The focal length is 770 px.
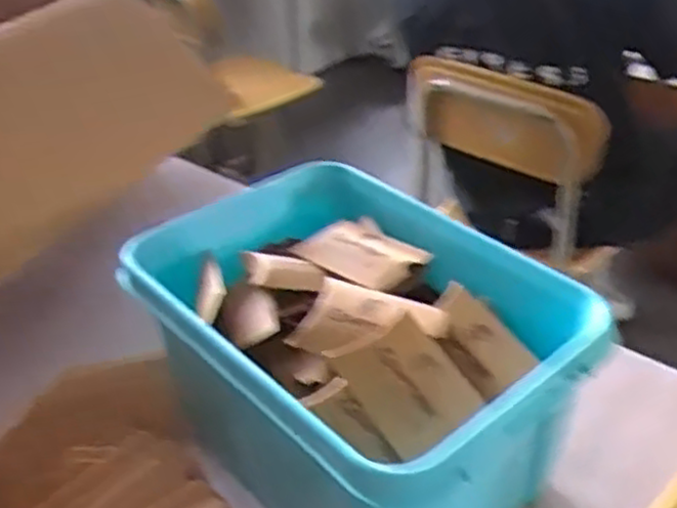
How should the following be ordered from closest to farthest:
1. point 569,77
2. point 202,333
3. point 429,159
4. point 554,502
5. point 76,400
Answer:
point 202,333, point 554,502, point 76,400, point 569,77, point 429,159

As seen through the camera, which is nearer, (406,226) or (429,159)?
(406,226)

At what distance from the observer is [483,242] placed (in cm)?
51.8

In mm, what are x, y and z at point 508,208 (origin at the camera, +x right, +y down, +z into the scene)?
(304, -82, 1366)

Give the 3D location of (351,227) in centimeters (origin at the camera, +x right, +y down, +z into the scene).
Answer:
(1.0, -1.9, 55.9)

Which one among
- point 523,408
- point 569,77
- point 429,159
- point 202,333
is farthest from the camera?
point 429,159

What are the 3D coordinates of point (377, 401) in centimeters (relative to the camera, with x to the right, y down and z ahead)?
(2.1, 8.1, 42.2)

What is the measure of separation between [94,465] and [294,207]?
0.228 meters

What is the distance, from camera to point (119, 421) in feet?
1.805

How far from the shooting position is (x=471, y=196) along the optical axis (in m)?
1.423

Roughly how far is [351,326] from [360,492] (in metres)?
0.125

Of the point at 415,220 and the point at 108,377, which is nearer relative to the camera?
the point at 415,220

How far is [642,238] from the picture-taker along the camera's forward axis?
1.647 m

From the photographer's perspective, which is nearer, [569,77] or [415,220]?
[415,220]

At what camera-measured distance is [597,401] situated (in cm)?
57.7

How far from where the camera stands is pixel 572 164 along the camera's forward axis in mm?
1218

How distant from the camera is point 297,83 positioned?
2.230 m

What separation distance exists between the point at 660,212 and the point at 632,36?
1.800 feet

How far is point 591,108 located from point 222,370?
2.823 feet

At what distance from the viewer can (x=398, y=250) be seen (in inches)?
20.89

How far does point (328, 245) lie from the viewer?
21.31 inches

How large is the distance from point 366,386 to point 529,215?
3.160 feet

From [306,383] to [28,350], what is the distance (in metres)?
0.361
